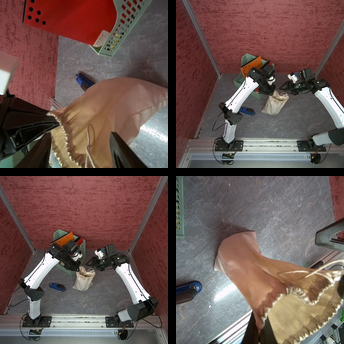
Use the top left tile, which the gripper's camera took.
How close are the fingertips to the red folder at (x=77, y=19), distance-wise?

24.9 cm

